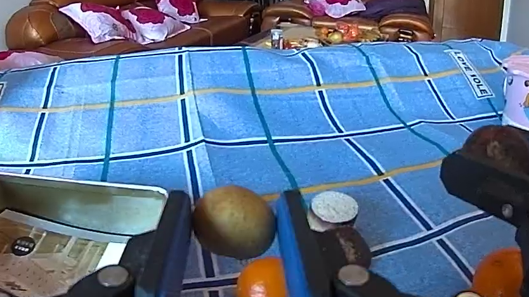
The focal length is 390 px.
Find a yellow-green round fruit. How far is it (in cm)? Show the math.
Pixel: (231, 221)
Edge pixels: (227, 256), (241, 187)
Size in pixels = √((241 - 227)² + (256 - 187)²) = 70 px
True size ≈ 2.2 cm
Depth = focal length · true size / size in pixels = 390 · 2.2 / 70 = 12.3 cm
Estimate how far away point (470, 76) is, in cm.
45.7
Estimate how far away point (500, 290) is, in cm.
15.3
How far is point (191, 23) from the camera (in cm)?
299.6
